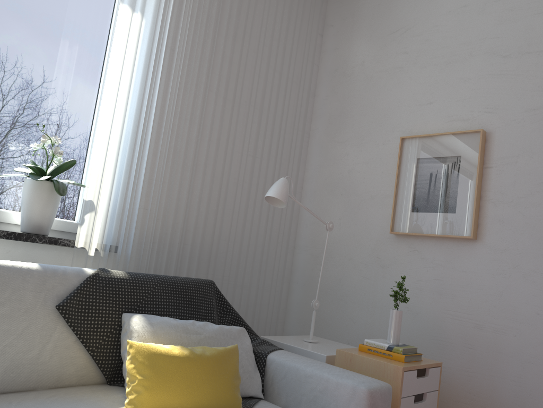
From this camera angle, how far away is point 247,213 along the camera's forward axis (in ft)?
8.48

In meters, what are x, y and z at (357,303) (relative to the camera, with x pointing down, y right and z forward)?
(0.50, 0.47, 2.59)

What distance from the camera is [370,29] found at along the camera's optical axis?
113 inches

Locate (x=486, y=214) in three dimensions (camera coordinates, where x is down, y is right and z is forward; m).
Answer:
(0.01, 1.00, 2.20)

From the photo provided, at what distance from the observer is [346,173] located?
2794 millimetres

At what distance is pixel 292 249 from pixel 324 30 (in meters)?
1.47

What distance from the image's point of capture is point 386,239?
253 cm

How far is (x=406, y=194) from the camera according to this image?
2448 mm

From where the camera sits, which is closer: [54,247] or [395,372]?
[395,372]

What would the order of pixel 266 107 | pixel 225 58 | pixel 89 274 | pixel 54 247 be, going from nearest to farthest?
pixel 89 274 → pixel 54 247 → pixel 225 58 → pixel 266 107

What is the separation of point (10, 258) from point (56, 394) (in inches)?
24.1

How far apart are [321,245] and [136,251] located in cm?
116

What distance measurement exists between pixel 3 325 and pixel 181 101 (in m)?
1.24

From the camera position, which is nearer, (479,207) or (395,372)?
(395,372)

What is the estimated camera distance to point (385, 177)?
2.60m

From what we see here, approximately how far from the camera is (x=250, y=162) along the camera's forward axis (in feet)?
8.42

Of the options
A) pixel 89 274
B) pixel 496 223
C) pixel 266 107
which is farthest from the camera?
pixel 266 107

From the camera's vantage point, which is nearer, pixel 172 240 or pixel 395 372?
pixel 395 372

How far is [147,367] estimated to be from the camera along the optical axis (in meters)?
1.40

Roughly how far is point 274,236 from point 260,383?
3.59ft

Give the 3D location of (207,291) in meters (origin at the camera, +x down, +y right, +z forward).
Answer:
(0.34, -0.28, 2.04)

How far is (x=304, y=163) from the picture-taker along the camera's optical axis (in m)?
3.01

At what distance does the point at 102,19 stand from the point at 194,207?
40.1 inches
